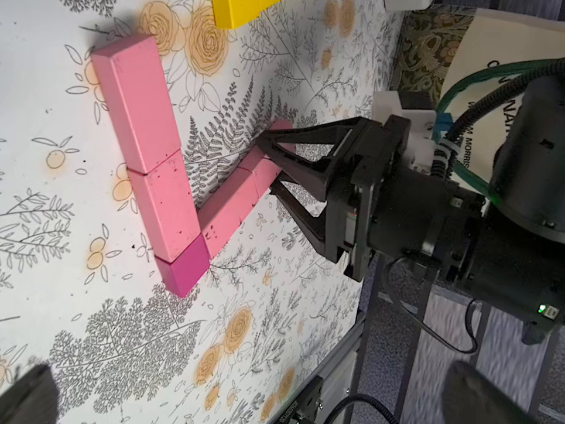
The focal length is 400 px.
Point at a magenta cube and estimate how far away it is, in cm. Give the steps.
Location: (186, 272)
Edge pixels: (163, 281), (210, 257)
Apparent size = √((210 - 163)² + (281 - 257)²) = 53 px
Physical size ≈ 3.3 cm
Distance from the camera = focal length × physical size / apparent size = 400 × 3.3 / 53 = 24.9 cm
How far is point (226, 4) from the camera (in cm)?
23.1
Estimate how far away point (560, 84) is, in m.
0.194
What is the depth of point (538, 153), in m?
0.186
